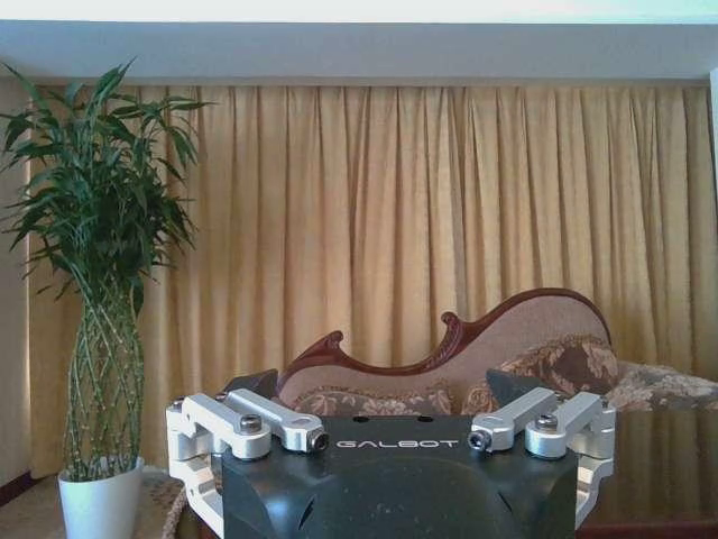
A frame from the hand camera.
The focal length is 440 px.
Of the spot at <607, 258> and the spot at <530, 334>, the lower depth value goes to the spot at <530, 334>.
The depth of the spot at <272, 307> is 266 centimeters.
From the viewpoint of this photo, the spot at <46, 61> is 225 centimeters away.
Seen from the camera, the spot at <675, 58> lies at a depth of 233 centimeters.
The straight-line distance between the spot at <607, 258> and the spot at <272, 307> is 213 centimeters.
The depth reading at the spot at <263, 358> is 266 centimeters.
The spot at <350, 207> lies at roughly 270 centimeters from the camera.
